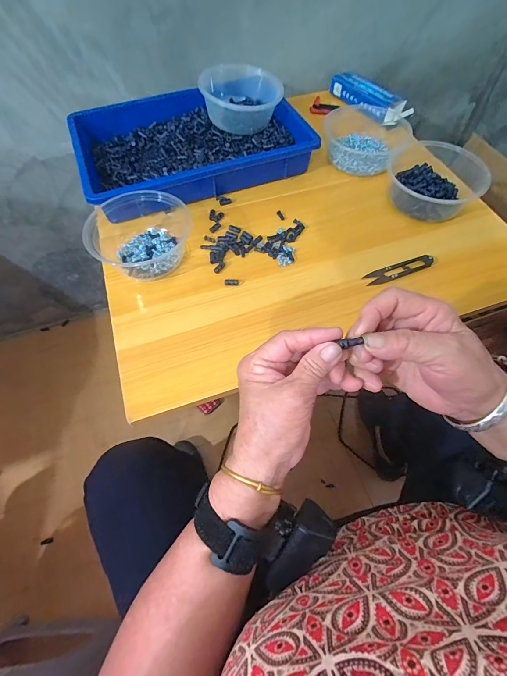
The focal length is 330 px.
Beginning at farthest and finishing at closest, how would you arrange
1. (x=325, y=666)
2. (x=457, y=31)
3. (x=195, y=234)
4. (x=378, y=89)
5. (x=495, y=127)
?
(x=495, y=127), (x=457, y=31), (x=378, y=89), (x=195, y=234), (x=325, y=666)

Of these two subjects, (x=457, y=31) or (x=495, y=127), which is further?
(x=495, y=127)

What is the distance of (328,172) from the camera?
576 mm

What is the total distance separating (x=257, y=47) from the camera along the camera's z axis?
62.7 centimetres

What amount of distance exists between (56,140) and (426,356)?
76.8 centimetres

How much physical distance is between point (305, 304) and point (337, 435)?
1.689 ft

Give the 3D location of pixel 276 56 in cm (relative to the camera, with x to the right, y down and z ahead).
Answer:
(4.6, -55.6, 65.0)

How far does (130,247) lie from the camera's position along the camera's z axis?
0.477 m

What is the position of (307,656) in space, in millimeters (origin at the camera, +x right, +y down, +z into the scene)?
(28, 165, 170)

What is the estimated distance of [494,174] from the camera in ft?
2.866

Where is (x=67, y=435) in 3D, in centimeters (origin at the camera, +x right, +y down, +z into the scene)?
(-50.1, 26.3, 88.8)

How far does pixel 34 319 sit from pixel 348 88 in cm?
101.1

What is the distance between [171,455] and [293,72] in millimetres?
770

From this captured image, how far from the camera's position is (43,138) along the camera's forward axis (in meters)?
0.637

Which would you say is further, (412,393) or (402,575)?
(412,393)

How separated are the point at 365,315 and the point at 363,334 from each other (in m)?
0.014

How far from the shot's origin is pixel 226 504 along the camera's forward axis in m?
0.230

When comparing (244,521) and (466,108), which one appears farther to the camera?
(466,108)

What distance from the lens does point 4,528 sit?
0.762m

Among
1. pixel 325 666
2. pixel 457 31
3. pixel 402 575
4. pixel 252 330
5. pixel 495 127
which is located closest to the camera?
pixel 325 666

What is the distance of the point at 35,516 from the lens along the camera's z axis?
78.1 cm

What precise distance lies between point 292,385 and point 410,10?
87.1cm

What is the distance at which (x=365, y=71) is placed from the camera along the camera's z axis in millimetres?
730
